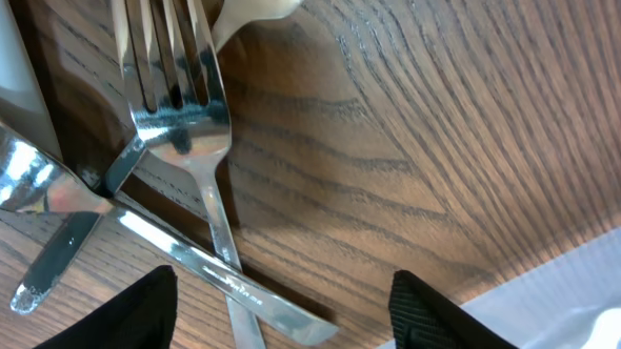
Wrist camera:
The metal fork seen at (184,132) lies ahead of the gripper tips, along the gripper axis, by 2 centimeters.
The arm's lateral step to align the jaws with the metal fork seen at (184,132) is 3 centimeters to the left.
